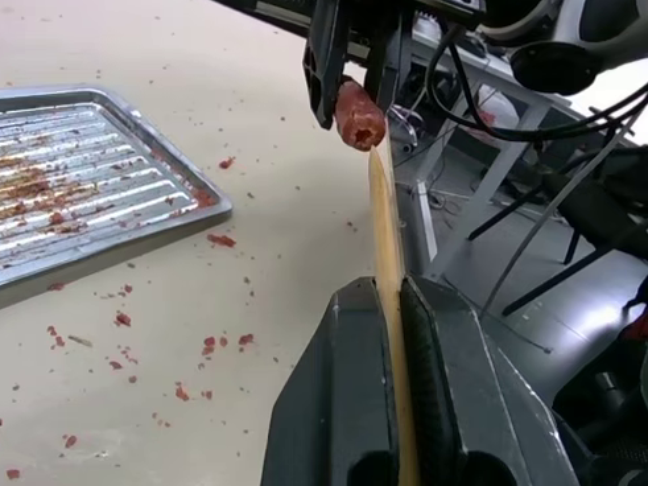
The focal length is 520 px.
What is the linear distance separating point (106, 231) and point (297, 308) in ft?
0.331

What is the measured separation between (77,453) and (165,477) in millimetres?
30

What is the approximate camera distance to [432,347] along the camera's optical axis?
0.227 feet

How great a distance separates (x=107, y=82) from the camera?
0.388 m

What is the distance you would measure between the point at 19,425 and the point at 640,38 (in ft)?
1.323

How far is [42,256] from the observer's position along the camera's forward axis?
22.8cm

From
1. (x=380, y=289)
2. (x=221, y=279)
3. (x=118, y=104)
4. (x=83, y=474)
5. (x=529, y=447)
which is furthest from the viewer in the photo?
(x=118, y=104)

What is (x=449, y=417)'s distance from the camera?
0.061 m

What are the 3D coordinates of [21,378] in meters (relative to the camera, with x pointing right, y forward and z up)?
(-0.109, 0.188, -0.049)

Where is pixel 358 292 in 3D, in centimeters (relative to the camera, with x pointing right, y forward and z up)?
(0.6, 8.5, -0.8)

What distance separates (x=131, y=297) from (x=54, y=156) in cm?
11.0

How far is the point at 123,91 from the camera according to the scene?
1.265 feet

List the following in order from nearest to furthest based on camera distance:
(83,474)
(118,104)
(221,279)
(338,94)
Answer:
(83,474), (338,94), (221,279), (118,104)

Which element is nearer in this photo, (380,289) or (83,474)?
(380,289)

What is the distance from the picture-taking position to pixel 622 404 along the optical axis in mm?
557

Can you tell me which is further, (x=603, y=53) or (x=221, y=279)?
(x=603, y=53)

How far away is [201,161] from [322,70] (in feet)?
0.501

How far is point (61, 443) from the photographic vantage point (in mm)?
174

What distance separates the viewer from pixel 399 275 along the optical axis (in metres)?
0.101

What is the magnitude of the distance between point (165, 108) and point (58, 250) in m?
0.180

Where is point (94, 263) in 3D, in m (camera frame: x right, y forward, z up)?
(-0.105, 0.240, -0.010)

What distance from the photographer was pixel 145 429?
0.610ft

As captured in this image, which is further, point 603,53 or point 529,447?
point 603,53
